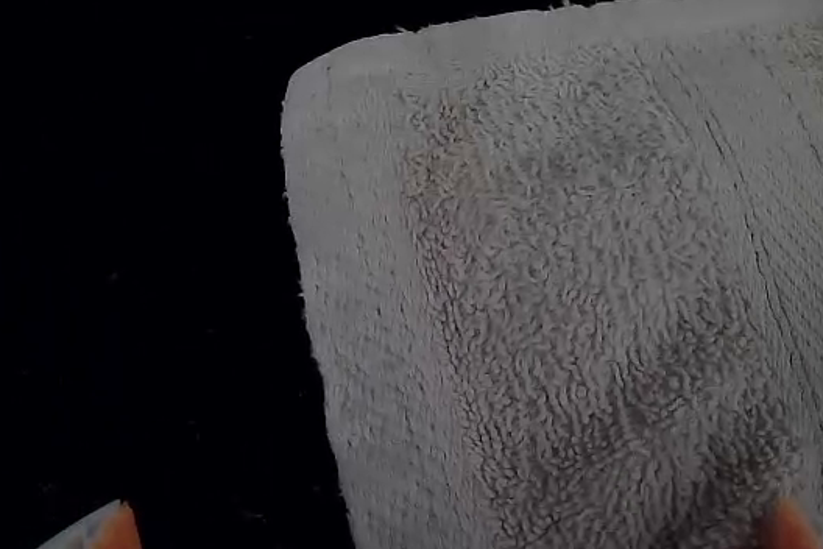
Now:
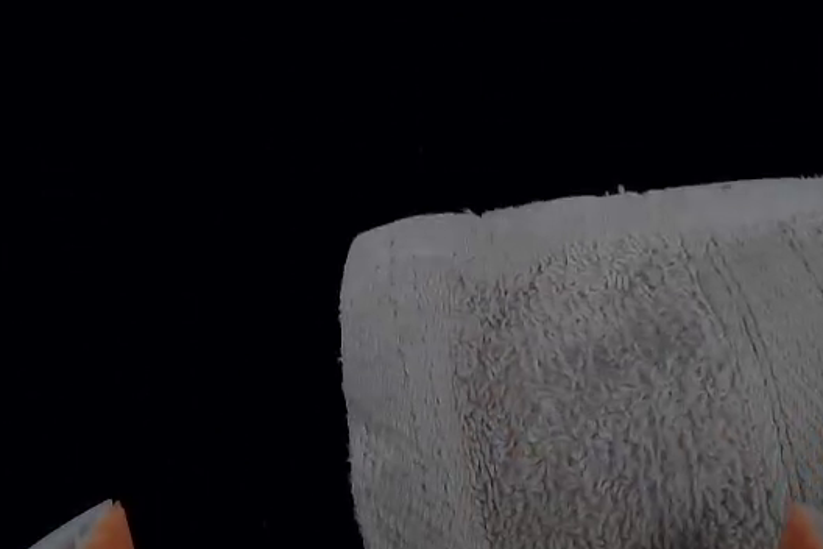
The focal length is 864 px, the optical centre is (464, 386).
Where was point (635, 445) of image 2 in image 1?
[599, 251]
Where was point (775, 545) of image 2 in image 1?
[760, 354]
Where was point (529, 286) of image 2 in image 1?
[475, 100]
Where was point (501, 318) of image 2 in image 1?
[448, 135]
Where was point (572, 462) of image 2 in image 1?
[534, 272]
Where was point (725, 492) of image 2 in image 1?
[700, 301]
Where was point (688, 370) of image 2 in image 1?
[651, 171]
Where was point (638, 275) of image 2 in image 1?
[591, 84]
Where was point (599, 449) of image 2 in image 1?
[561, 258]
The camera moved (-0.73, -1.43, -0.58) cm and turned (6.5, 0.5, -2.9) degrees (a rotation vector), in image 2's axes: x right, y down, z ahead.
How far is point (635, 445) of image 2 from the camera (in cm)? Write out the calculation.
Match in image 1: (599, 251)
Lens distortion: small
Without the rotation = (599, 251) rotated by (-6.5, -0.5, 2.9) degrees = (594, 357)
Parallax in y = 357 - 445 = -88 px
Pixels from centre = 357 - 386 = -29 px
Depth = (focal length * move down - pixels from centre * move ahead) / parallax = (864 * (-1.43) - (-29) * (-0.58)) / (-88) = (-1235.52 - 16.82) / (-88) = -1252.34 / (-88) = 14.2 cm
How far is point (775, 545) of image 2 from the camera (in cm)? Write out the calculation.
Match in image 1: (760, 354)
Lens distortion: too large to triangulate
Estimated depth: about 12.9 cm
